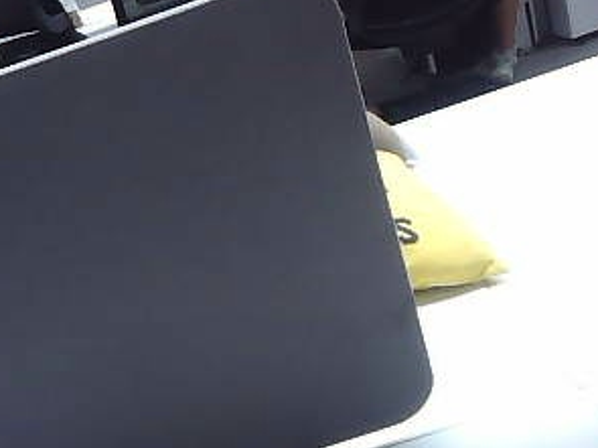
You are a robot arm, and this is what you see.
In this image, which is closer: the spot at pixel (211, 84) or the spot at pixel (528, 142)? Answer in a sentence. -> It looks like the spot at pixel (211, 84) is nearer.
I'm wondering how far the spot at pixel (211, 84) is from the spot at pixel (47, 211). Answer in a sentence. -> The distance is about 5.3 in.
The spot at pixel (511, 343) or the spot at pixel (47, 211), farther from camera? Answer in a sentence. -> I'd go with the spot at pixel (511, 343).
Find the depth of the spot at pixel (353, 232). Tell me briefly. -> 24.8 in from the camera.
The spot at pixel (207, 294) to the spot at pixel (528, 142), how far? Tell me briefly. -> About 28.4 in apart.
